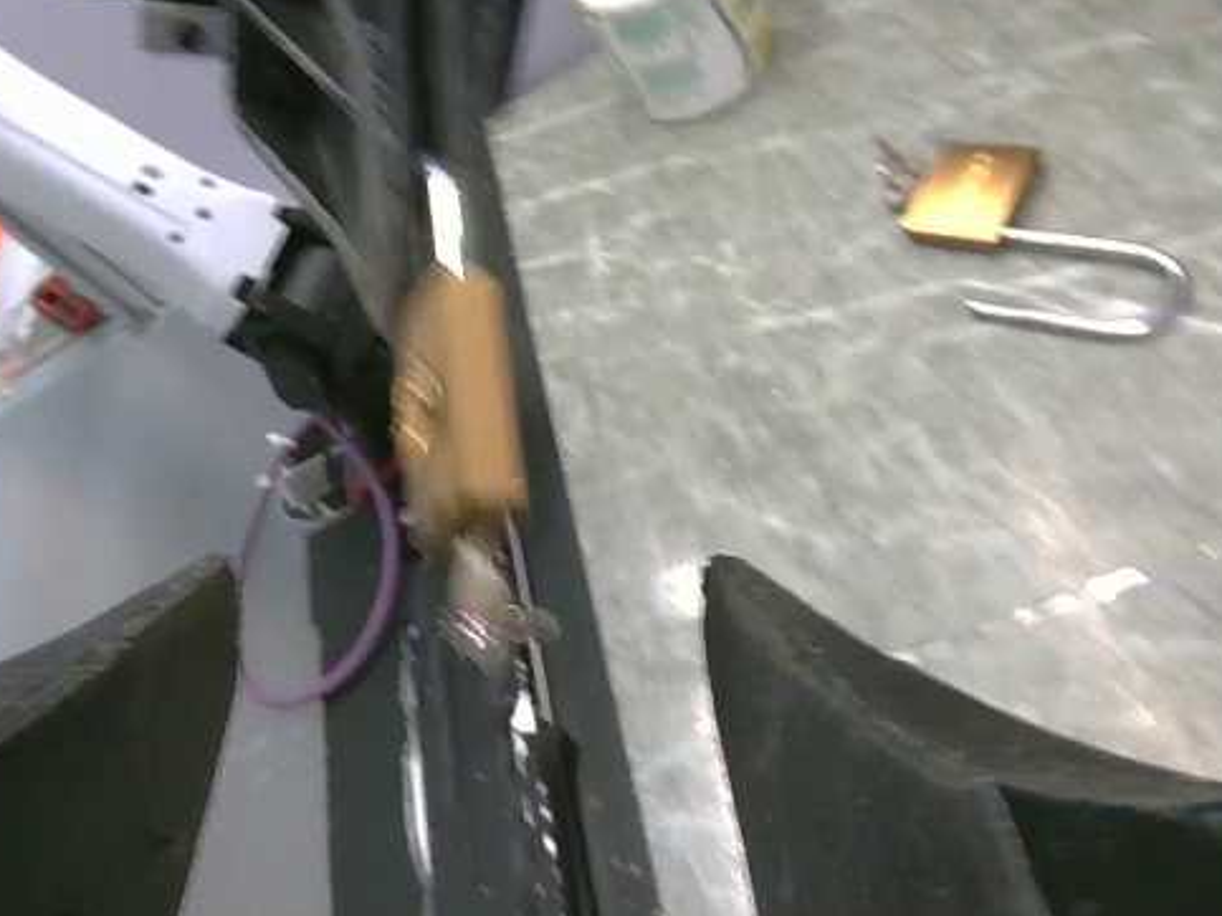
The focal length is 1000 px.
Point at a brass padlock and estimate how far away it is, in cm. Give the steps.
Pixel: (456, 439)
Opposite edges: (437, 268), (469, 529)
Apparent size = √((469 - 437)² + (529 - 268)²) = 263 px
True size ≈ 3.6 cm
Distance from the camera = focal length × true size / apparent size = 1000 × 3.6 / 263 = 13.7 cm
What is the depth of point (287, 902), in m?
0.48
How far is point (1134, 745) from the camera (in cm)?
33.9
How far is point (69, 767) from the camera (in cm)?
9.3
